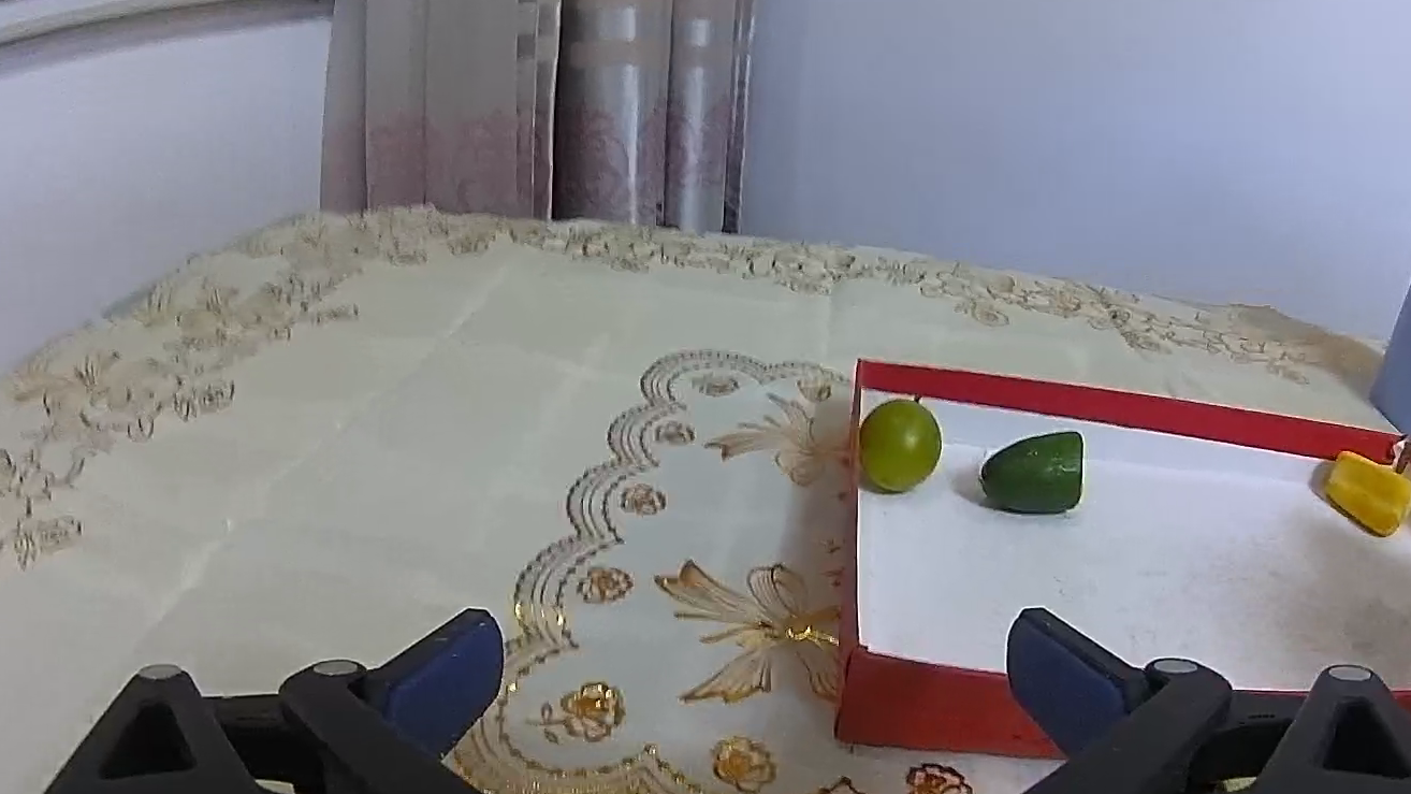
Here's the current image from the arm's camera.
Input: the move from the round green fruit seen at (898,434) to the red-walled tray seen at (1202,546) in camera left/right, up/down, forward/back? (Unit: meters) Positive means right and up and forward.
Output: (0.130, -0.046, -0.011)
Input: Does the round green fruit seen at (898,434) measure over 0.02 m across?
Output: Yes.
